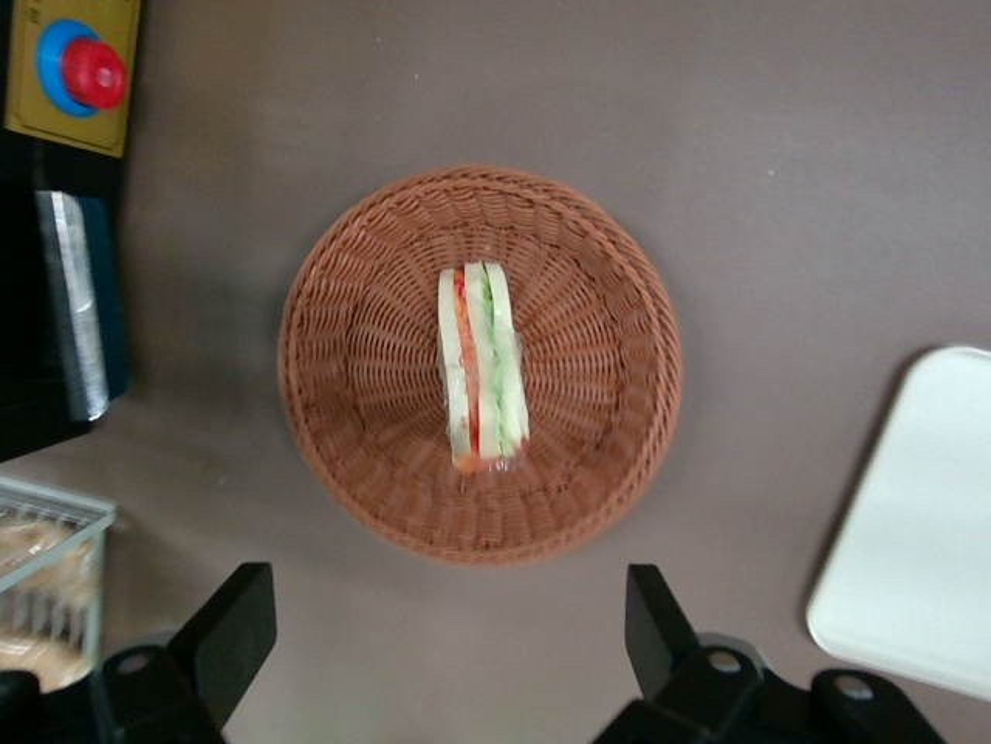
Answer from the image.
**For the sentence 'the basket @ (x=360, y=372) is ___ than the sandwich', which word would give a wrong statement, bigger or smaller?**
Smaller.

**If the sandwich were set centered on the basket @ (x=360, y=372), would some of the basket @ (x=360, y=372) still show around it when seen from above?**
Yes.

